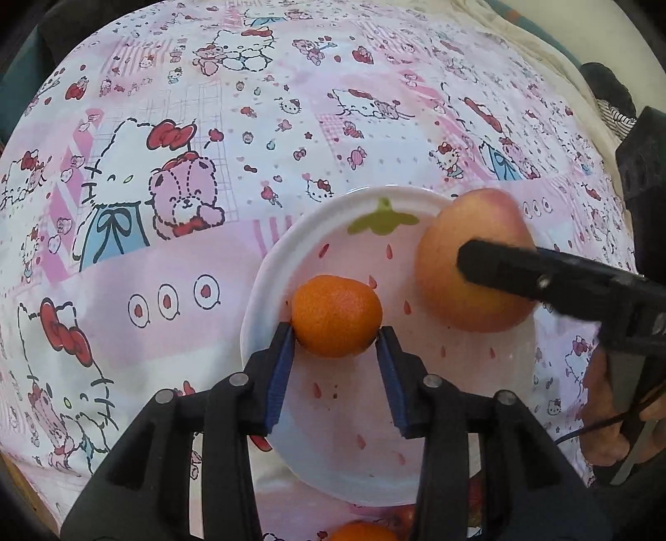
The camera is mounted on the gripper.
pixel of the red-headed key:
No red-headed key visible
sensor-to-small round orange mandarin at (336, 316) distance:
11cm
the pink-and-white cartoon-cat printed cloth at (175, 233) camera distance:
12cm
